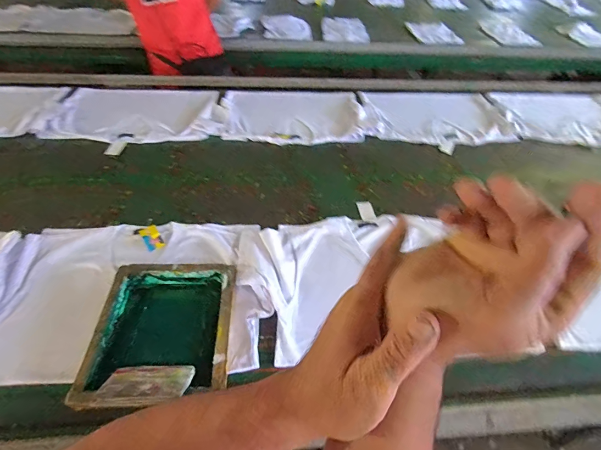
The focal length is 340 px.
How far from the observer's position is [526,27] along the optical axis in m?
2.082

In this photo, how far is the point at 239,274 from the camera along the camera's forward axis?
0.714 metres

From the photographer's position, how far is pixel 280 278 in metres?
0.719

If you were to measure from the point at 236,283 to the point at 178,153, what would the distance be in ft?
1.735

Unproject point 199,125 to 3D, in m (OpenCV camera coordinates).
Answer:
(-0.334, -0.327, 1.122)

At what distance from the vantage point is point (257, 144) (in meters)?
1.101

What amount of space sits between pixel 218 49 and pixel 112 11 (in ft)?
2.670

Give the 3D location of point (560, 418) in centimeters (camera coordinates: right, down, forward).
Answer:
(44.6, 33.3, 58.2)

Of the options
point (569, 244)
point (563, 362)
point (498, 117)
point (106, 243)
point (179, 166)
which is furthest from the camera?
point (498, 117)

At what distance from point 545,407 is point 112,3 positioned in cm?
237.9

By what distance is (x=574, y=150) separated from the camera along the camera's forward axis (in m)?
1.173

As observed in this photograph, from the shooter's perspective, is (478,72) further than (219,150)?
Yes

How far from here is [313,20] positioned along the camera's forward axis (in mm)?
2150

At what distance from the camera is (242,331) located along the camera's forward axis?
2.084 feet

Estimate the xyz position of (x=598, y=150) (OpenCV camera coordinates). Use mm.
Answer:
(1018, -256, 1162)

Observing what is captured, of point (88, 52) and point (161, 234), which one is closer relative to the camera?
point (161, 234)

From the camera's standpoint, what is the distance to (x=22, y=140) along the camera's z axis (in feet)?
3.355

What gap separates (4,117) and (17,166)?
1.580ft

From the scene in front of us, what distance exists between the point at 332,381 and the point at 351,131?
1019 millimetres

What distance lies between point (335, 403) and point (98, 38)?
2.108 meters

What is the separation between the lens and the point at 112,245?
77.5cm

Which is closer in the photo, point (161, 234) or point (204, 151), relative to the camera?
point (161, 234)

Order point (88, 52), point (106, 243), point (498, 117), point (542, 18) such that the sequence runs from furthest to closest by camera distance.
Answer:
1. point (542, 18)
2. point (88, 52)
3. point (498, 117)
4. point (106, 243)
